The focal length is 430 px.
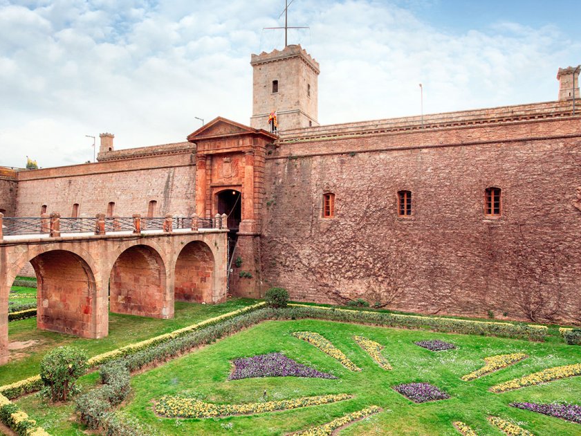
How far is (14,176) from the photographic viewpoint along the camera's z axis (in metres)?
34.4

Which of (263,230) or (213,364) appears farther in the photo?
(263,230)

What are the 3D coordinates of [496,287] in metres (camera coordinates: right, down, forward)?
(8.97, 3.03, 19.16)

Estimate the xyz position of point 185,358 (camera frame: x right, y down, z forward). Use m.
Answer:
(-3.44, 4.57, 13.77)

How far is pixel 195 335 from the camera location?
15.2m

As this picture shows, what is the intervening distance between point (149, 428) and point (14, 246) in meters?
7.12

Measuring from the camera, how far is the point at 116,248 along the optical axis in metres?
15.8

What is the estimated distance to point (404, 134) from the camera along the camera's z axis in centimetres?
2142

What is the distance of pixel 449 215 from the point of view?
2020cm

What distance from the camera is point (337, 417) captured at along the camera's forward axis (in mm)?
9994

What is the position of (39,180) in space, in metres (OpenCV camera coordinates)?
(-20.16, -3.03, 33.51)

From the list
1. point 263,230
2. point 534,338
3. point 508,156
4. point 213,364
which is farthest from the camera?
point 263,230

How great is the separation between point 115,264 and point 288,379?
11.4 meters

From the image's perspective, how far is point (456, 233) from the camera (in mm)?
20011

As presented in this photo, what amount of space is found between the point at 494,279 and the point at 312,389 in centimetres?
1158

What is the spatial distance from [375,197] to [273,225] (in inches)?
229

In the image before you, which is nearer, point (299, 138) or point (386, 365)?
point (386, 365)

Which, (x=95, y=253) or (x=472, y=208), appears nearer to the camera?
(x=95, y=253)

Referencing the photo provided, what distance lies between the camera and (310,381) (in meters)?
12.1

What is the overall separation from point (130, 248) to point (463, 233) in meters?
14.8

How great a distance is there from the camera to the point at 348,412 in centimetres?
1026

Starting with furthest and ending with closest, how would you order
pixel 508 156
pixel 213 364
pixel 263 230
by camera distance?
pixel 263 230
pixel 508 156
pixel 213 364

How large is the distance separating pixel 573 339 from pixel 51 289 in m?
19.3
